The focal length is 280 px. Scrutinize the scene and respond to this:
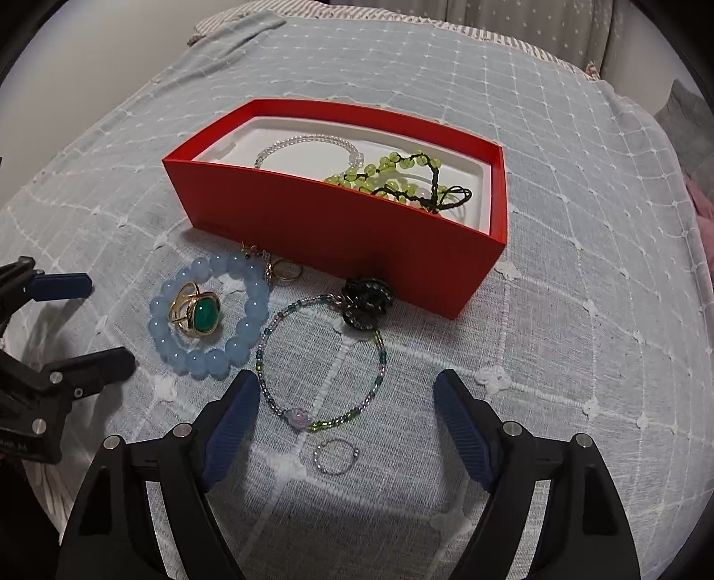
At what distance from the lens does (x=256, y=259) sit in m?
0.146

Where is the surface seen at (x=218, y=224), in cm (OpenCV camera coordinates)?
(-7.9, -4.7, 14.7)

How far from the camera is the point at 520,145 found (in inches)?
10.16

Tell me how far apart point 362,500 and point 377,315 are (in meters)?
0.083

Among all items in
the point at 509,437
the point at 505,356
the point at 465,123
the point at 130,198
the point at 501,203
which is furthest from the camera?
the point at 465,123

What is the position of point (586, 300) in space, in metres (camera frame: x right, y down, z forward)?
(0.168, -0.001, 0.142)

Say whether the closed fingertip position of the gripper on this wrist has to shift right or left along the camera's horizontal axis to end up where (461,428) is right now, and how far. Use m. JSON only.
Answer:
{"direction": "right", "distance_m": 0.037}

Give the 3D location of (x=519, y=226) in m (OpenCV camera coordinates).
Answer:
(0.127, -0.057, 0.173)

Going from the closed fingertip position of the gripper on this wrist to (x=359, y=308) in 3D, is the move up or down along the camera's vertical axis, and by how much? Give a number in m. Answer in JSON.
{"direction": "up", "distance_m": 0.034}

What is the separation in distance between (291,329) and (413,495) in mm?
93

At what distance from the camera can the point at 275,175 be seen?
0.103 metres

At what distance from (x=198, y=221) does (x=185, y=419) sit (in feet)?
0.394

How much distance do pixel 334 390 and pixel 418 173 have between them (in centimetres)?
11.9

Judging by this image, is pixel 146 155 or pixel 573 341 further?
pixel 146 155

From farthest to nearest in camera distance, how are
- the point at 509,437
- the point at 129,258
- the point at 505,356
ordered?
1. the point at 129,258
2. the point at 505,356
3. the point at 509,437

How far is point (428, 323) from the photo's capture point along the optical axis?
0.430 feet

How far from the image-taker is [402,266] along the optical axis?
11.8cm

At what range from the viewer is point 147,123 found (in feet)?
0.978

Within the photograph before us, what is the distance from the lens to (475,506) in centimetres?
8.6

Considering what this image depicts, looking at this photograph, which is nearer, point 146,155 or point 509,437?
point 509,437

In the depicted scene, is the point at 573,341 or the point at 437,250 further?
the point at 573,341

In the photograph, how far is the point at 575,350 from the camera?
0.123 meters

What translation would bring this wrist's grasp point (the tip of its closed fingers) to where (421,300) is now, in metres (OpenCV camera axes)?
(0.034, -0.037, 0.002)

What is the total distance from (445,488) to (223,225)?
0.179 m

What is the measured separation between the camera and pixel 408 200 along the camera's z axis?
122 millimetres

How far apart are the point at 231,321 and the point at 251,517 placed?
94 mm

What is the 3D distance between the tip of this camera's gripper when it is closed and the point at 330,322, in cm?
2.9
